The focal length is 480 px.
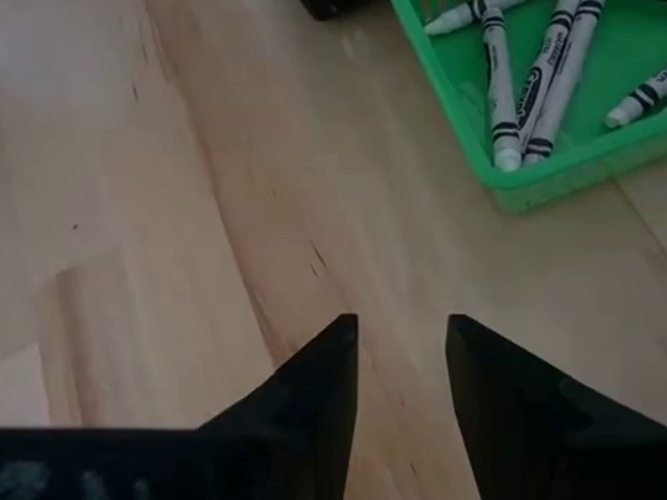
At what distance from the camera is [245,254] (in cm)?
19.0

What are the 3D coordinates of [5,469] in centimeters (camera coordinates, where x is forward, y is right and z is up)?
(3.6, -2.4, -1.6)

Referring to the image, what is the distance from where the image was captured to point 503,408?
7.3 centimetres

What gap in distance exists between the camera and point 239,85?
0.22 meters

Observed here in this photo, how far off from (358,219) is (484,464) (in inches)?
4.46

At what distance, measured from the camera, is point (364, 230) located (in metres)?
0.18

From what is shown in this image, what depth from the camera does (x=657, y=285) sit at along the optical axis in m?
0.15

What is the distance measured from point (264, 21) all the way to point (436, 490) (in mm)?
209

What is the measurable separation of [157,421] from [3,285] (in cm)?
10.2

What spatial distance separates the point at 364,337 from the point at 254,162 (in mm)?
88

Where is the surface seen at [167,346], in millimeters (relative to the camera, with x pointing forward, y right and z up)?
(187, -64, -37)

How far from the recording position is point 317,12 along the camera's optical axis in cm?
20.4

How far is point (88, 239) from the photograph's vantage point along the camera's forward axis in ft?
0.70

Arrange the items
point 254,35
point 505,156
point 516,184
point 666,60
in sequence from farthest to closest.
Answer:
point 254,35 > point 666,60 > point 505,156 > point 516,184

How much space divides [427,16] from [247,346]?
0.489 ft

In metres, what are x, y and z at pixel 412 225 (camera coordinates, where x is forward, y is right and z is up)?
(0.175, 0.030, 0.009)

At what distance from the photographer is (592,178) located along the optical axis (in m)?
0.15

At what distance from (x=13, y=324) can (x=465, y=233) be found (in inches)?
7.58

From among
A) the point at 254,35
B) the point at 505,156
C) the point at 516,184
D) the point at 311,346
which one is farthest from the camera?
the point at 254,35

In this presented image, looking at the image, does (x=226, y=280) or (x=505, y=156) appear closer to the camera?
(x=505, y=156)

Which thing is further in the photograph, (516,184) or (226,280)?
(226,280)

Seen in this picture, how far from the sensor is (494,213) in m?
0.17

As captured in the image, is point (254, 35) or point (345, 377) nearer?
point (345, 377)
